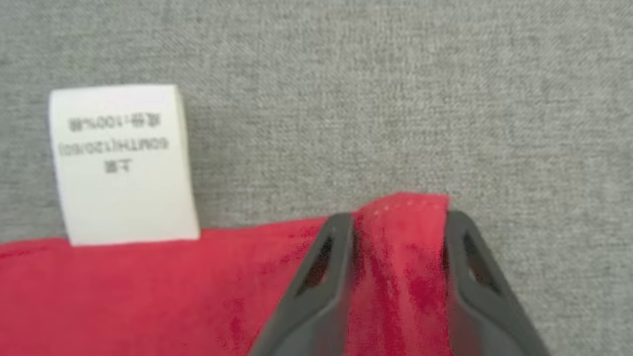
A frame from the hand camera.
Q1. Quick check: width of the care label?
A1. 2.6 centimetres

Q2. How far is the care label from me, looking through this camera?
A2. 9.2 centimetres

